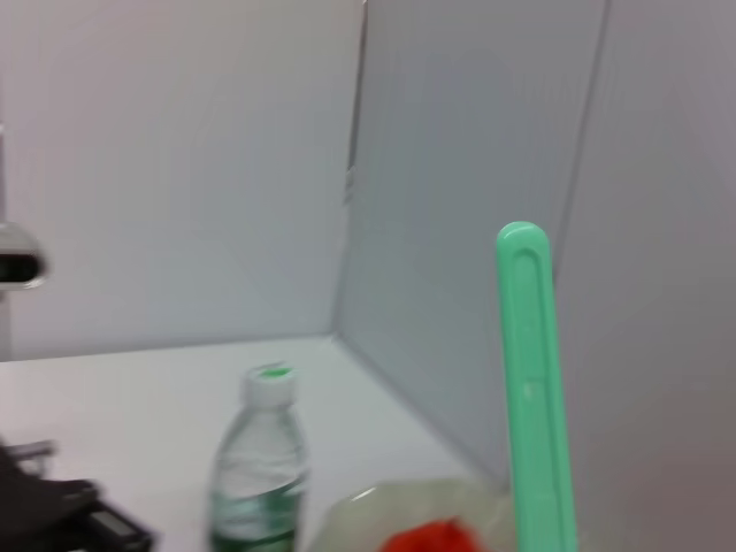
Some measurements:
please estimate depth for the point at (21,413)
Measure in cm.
67.0 centimeters.
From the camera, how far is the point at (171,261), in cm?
83.5 centimeters.
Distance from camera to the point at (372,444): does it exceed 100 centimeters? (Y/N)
N.
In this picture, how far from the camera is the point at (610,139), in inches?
20.6 inches.
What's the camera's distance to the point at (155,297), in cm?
84.1 centimeters.
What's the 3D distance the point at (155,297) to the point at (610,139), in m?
0.557 meters.
